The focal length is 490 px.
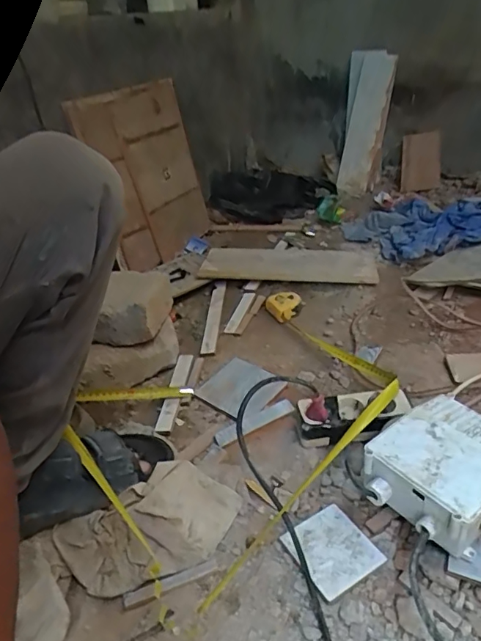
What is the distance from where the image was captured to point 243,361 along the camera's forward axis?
0.851 m

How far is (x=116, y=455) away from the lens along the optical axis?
2.016 ft

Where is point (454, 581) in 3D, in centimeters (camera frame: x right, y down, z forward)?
(21.9, 26.7, 50.2)

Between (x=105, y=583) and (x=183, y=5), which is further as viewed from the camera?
(x=183, y=5)

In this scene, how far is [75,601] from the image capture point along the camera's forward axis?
0.535m

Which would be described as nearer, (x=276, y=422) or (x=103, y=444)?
(x=103, y=444)

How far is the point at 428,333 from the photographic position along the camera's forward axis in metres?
0.912

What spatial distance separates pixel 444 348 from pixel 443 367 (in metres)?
0.093

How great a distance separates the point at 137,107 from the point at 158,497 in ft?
3.005

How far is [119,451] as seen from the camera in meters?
0.623

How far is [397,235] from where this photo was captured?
4.030ft

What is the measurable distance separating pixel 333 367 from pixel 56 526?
483mm

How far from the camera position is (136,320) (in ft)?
2.647

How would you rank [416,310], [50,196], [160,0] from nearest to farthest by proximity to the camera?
[50,196], [416,310], [160,0]

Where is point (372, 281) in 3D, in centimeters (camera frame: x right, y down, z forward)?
(28.4, -8.5, 105.7)

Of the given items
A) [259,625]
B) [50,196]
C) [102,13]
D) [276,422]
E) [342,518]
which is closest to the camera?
[50,196]

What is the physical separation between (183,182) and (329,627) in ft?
3.506

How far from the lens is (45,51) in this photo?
36.18 inches

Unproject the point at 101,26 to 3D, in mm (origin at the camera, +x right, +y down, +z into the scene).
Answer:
(-312, -660, 1103)

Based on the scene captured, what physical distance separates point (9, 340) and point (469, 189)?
1481 mm

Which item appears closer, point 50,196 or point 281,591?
point 50,196

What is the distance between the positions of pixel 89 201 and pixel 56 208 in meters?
0.027

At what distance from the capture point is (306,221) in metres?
1.407
